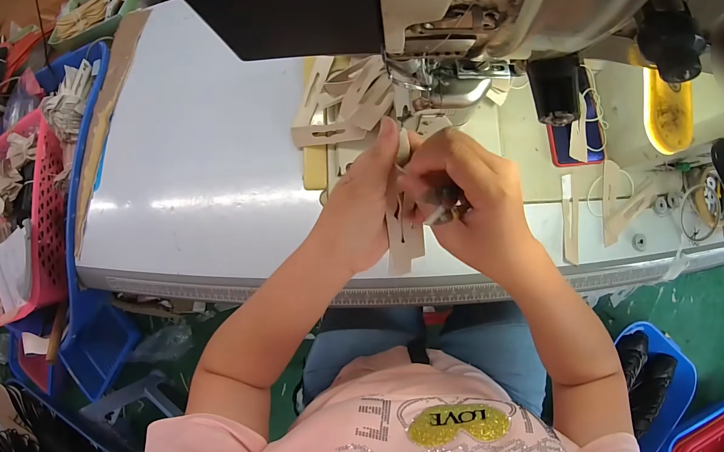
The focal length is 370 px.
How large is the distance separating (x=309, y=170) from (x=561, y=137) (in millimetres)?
317

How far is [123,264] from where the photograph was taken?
0.47 meters

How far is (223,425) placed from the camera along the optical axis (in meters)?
0.26

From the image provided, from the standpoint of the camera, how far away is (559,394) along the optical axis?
0.33 metres

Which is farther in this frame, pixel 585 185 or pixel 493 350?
pixel 493 350

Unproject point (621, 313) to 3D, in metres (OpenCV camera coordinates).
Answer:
(0.881, 0.317, 1.009)

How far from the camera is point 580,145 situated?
1.291 ft

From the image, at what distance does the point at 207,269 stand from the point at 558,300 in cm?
40.4

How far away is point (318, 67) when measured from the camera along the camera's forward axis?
1.448 feet

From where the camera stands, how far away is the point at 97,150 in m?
0.49

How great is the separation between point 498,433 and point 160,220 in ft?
1.56

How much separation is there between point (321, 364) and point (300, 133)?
1.159ft

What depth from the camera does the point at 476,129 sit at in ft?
1.37

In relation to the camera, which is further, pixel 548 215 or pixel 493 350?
pixel 493 350

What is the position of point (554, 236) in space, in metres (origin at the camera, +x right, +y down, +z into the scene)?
(0.238, 0.016, 0.413)

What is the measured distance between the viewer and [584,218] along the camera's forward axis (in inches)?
15.84

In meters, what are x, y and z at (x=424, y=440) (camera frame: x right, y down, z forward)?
(0.048, 0.166, 0.247)

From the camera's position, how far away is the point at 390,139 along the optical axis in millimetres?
244

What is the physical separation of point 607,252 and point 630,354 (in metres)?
0.78

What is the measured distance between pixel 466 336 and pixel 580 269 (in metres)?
0.23
